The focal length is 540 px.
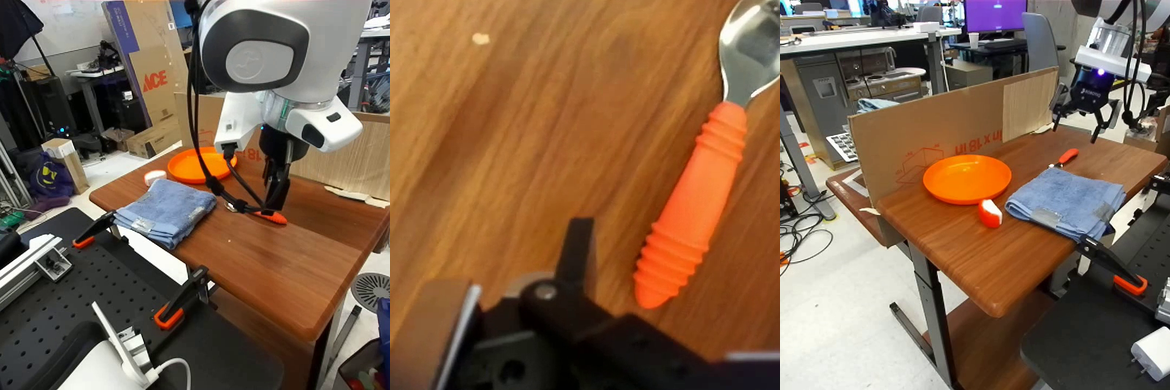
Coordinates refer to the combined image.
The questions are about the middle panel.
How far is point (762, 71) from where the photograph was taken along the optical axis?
0.196 metres

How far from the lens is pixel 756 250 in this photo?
0.214 metres

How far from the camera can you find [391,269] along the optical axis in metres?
0.198

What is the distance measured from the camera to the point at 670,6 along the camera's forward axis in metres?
0.191

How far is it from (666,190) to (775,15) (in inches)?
3.05

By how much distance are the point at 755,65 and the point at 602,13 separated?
2.39 inches

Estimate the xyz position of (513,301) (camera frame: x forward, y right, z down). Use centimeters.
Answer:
(12.2, -1.5, 2.3)

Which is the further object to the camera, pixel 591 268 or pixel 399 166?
pixel 399 166

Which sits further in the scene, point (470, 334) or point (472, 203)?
point (472, 203)

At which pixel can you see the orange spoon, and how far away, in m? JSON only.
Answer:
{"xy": [693, 195], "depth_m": 0.198}

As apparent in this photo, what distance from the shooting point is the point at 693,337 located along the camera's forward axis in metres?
0.218

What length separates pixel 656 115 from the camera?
19.9 centimetres

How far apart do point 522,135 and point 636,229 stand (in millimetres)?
55

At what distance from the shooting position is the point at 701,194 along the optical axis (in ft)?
0.648

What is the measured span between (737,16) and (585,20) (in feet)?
0.185

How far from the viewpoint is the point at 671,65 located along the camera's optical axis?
195 mm

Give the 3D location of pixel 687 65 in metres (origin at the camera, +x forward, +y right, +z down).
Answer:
(0.196, 0.038, -0.049)

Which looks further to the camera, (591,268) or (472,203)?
(472,203)
